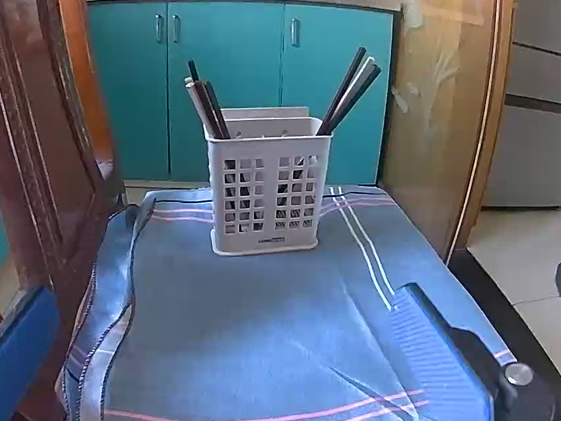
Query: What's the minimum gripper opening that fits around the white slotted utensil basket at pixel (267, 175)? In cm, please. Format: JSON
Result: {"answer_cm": 13.3}
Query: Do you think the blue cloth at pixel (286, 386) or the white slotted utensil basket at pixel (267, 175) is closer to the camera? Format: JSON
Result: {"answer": "blue cloth"}
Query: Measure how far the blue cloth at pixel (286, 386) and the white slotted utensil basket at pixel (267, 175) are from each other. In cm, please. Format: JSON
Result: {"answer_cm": 23.5}
